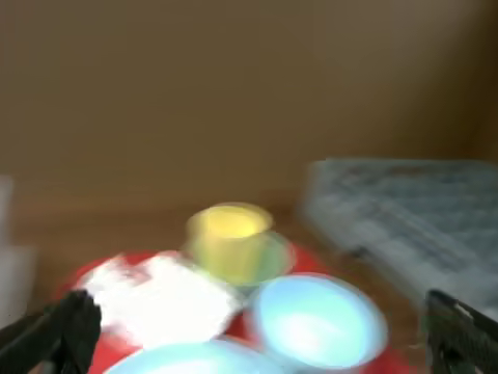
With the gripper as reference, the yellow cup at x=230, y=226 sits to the left.
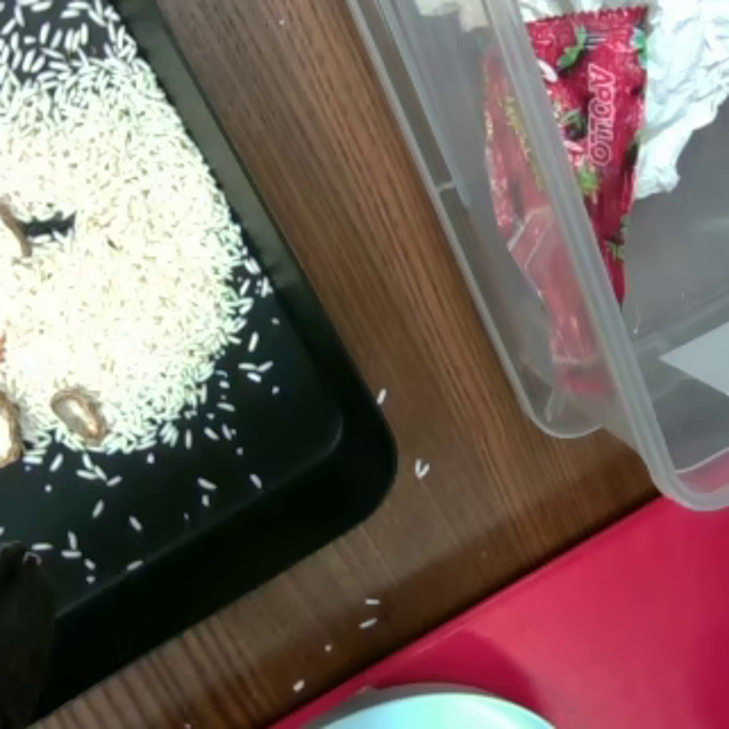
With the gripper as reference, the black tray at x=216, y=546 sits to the left.
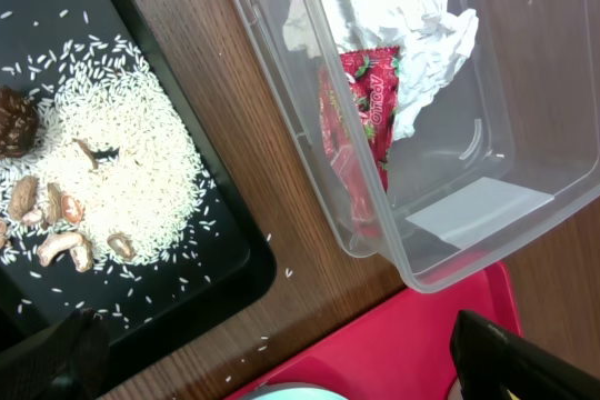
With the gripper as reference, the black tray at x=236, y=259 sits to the left.
